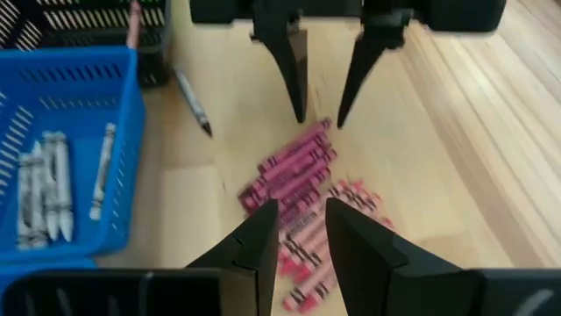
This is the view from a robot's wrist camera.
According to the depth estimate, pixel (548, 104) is 0.287 m from the camera.
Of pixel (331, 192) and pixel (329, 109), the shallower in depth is pixel (331, 192).
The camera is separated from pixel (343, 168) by 0.237 m.
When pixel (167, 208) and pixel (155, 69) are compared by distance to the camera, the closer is pixel (167, 208).
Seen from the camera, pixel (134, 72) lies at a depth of 0.209 m.
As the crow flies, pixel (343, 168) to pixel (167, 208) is 0.141 m.
